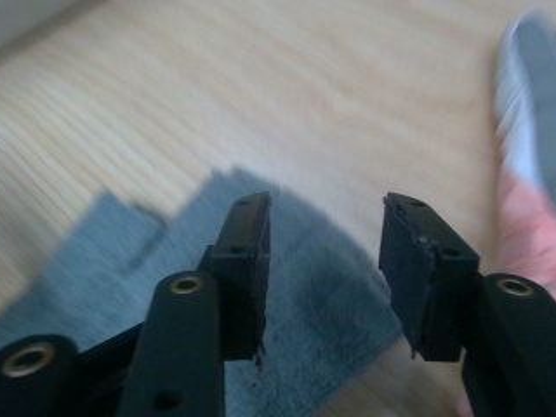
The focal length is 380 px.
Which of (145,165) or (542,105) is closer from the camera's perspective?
(542,105)

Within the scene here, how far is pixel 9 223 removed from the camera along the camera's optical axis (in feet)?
0.56

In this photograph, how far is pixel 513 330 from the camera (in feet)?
0.18

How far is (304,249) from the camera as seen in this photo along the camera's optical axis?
4.94 inches

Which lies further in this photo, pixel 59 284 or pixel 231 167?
pixel 231 167

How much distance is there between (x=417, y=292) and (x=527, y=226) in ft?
0.23

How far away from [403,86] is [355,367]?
0.477 feet

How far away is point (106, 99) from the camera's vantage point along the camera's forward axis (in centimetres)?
20.5

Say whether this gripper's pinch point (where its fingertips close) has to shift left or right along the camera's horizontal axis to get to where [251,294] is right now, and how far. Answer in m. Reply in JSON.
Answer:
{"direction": "left", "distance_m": 0.017}

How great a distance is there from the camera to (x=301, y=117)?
0.614ft

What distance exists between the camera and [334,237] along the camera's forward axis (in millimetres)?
137

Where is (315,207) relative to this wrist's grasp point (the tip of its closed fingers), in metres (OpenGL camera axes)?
(0.004, 0.007, -0.050)

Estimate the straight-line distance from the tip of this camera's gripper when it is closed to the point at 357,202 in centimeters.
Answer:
5.5

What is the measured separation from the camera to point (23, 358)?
56 mm

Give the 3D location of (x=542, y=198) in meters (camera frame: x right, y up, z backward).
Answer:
(0.088, 0.003, -0.122)

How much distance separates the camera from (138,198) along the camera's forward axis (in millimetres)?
172

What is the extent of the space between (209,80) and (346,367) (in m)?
0.16

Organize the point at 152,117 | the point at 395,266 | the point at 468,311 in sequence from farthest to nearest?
the point at 152,117, the point at 395,266, the point at 468,311

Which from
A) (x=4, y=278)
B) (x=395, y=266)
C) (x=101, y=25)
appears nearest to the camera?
(x=395, y=266)

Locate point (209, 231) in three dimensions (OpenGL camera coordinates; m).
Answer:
(-0.027, -0.009, -0.149)

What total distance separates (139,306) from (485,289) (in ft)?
0.35

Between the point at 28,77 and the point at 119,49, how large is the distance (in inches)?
2.08

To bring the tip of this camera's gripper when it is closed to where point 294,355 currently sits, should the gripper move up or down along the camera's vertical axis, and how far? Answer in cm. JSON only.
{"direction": "down", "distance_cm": 3.3}

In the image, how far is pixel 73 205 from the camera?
17.4 cm

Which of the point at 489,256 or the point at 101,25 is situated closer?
the point at 489,256

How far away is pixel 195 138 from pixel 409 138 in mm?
103

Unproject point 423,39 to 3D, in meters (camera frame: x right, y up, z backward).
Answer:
(0.081, 0.095, -0.207)
